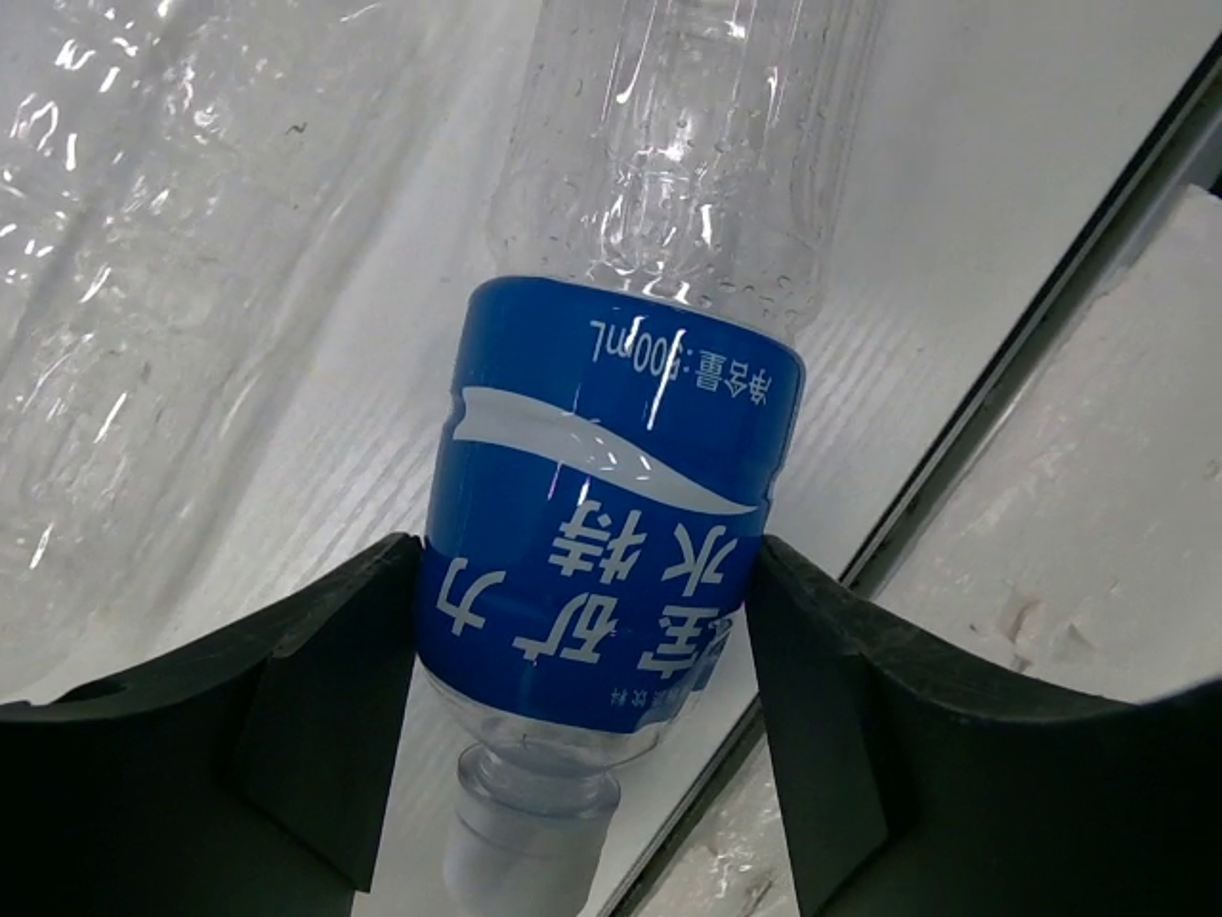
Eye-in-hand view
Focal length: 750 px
Quick check: how far is the blue label at (621, 425) from the bottle at (631, 367)? Answer in cm. 0.9 centimetres
Can I get the width of the blue label? Answer in cm. 5.7 centimetres
Depth estimate for the blue label, please. Answer in cm. 11.4 centimetres
